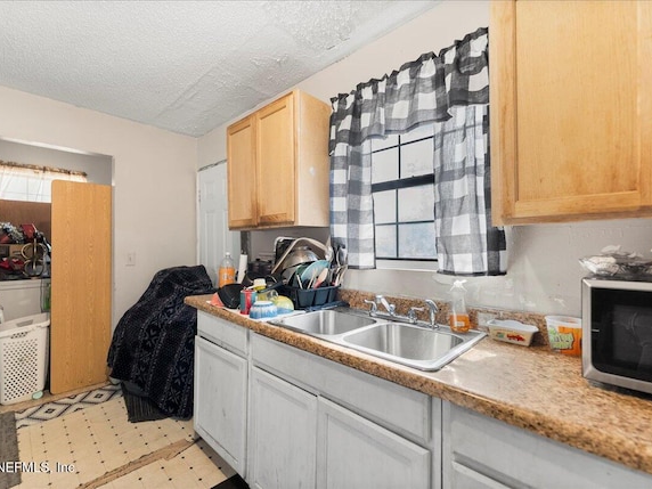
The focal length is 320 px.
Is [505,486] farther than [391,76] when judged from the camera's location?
No

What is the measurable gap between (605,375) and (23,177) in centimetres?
521

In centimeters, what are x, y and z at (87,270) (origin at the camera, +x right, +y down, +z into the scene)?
(-209, 23, 269)

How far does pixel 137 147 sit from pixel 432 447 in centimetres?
326

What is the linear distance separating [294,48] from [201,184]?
1.85 metres

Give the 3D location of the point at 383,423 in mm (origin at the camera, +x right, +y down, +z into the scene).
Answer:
(177, 560, 1004)

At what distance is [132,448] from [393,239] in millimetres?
2031

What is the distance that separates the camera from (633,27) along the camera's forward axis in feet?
2.74

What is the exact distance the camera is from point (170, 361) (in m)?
2.17

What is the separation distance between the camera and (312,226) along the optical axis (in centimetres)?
195

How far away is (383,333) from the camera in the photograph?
150 cm

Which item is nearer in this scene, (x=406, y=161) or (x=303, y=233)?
(x=406, y=161)

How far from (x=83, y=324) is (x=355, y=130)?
2.76 metres

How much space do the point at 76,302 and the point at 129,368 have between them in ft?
2.58

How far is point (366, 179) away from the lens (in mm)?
1831

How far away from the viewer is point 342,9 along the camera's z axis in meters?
1.60

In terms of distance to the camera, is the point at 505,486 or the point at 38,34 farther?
the point at 38,34

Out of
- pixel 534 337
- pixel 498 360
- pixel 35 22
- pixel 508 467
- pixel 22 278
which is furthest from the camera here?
pixel 22 278

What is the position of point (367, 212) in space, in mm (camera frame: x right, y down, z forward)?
(234, -184, 1838)

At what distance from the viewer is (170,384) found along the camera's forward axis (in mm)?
2156

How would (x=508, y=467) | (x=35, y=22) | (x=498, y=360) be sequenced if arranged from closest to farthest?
(x=508, y=467)
(x=498, y=360)
(x=35, y=22)

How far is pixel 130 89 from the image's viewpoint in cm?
231

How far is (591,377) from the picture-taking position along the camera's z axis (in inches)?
33.1
